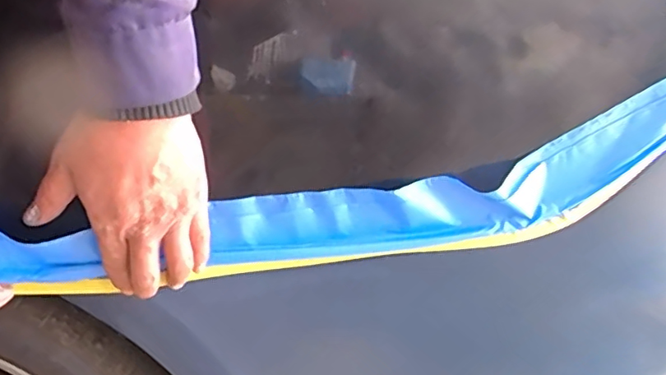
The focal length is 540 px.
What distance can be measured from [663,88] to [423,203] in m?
0.215

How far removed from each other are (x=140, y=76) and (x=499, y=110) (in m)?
0.787

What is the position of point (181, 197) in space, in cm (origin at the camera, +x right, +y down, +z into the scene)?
(-11.8, 0.8, 40.7)

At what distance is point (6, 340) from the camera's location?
1.724 ft

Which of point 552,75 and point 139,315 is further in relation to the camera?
point 552,75

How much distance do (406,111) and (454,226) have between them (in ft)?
1.926

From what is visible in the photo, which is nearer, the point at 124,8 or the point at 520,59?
the point at 124,8

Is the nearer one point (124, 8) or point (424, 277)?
point (124, 8)

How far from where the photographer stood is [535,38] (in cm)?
87.6

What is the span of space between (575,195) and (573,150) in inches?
1.77

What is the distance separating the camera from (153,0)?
0.327 m

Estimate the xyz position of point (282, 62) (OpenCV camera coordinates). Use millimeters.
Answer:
(-95, -229, 998)

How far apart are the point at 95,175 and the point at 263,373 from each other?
0.264 meters

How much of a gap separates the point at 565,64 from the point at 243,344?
67.1 cm

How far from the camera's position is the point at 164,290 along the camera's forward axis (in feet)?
1.540

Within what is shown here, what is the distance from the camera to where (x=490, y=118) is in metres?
1.017

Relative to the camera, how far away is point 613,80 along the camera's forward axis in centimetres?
85.1

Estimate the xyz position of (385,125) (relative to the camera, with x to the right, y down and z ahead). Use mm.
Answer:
(102, -122, 1100)

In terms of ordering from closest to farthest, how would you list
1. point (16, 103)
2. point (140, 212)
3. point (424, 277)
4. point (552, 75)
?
point (140, 212)
point (424, 277)
point (16, 103)
point (552, 75)

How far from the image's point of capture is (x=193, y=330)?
19.25 inches

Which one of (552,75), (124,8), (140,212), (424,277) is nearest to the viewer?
(124,8)

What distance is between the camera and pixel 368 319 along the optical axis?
21.12 inches

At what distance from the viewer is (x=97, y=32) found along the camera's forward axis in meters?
0.325
